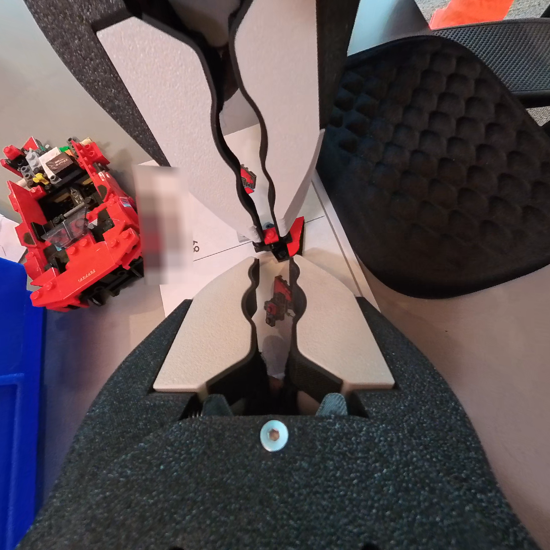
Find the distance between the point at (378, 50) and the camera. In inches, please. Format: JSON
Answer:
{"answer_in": 6.4}
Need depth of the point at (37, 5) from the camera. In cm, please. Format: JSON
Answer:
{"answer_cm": 6.2}
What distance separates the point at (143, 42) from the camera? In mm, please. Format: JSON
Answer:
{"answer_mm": 69}
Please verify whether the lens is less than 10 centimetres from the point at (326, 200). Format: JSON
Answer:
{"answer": false}
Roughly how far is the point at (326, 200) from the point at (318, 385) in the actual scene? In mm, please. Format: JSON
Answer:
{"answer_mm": 124}
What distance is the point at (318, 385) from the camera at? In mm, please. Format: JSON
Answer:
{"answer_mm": 69}
